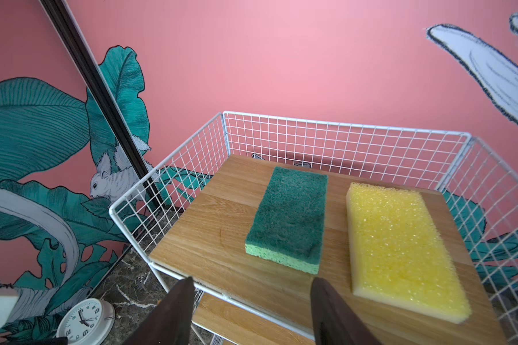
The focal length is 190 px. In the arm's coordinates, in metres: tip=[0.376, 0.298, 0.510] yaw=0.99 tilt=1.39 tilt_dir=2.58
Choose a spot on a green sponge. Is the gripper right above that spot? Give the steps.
Green sponge: at (290, 217)
Going straight down, the gripper lands at: (261, 343)
Offset right in the picture ≈ 0.034 m
Offset up in the picture ≈ 0.090 m
Picture right, in the arm's axes = (cos(yaw), sin(yaw)) = (cos(0.99), sin(0.99)) = (0.549, 0.836)
Picture up, in the arm's axes = (-sin(yaw), cos(yaw)) = (-0.836, 0.549)
Move = offset right * picture right + offset up * picture up = 0.034 * (0.549, 0.836) + 0.090 * (-0.836, 0.549) = (-0.057, 0.078) m
New position = tip + move = (0.376, 0.298) + (-0.057, 0.078) = (0.319, 0.376) m
Length of the move = sqrt((-0.057)^2 + 0.078^2) = 0.097 m
Lined up (within 0.02 m)? 0.097 >= 0.02, so no
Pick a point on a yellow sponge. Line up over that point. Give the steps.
Yellow sponge: at (395, 251)
Going straight down, the gripper lands at: (261, 343)
Offset right in the picture ≈ 0.116 m
Offset up in the picture ≈ 0.051 m
Picture right, in the arm's axes = (cos(yaw), sin(yaw)) = (cos(0.99), sin(0.99)) = (0.549, 0.836)
Picture up, in the arm's axes = (-sin(yaw), cos(yaw)) = (-0.836, 0.549)
Move = offset right * picture right + offset up * picture up = 0.116 * (0.549, 0.836) + 0.051 * (-0.836, 0.549) = (0.021, 0.125) m
New position = tip + move = (0.376, 0.298) + (0.021, 0.125) = (0.397, 0.423) m
Length of the move = sqrt(0.021^2 + 0.125^2) = 0.127 m
Already lined up (within 0.02 m)? 0.127 >= 0.02, so no
